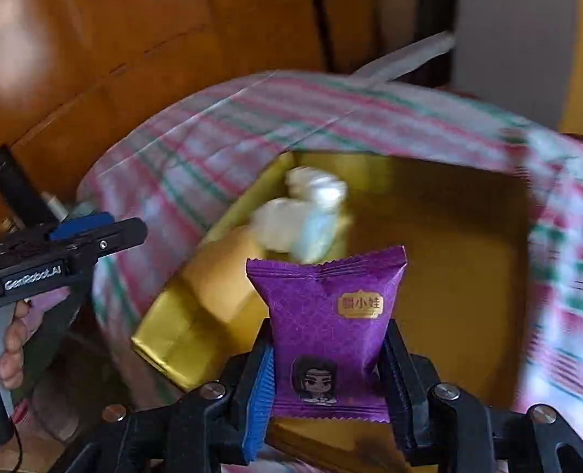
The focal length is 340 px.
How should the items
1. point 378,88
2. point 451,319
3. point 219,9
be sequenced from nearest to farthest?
1. point 451,319
2. point 378,88
3. point 219,9

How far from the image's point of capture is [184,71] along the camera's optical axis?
84.9cm

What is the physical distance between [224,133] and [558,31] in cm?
85.5

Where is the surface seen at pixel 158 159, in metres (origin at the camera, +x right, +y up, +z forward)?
(-0.255, 0.145, 0.589)

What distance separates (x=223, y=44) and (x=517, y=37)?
33.55 inches

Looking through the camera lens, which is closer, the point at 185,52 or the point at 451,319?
the point at 451,319

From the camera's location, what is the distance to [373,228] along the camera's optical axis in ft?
1.07

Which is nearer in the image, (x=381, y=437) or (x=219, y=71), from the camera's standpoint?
(x=381, y=437)

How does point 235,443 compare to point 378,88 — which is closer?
point 235,443

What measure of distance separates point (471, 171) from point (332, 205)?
145 mm

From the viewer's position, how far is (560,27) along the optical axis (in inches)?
19.96

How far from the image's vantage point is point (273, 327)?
0.335 ft

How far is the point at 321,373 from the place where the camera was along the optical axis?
3.81 inches

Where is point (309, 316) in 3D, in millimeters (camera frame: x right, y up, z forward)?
(5, -24, 100)

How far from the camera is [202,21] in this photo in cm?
80.1

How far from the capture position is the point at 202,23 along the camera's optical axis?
80.4 cm

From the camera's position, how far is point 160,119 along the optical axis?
759mm

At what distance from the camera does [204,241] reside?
11.97 inches

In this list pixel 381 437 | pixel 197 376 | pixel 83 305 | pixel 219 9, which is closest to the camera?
pixel 381 437

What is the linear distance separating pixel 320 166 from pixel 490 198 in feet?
0.62

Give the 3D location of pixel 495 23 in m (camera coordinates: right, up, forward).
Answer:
(0.546, 0.602, 0.655)

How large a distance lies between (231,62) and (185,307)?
0.89m

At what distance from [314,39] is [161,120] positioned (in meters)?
0.68
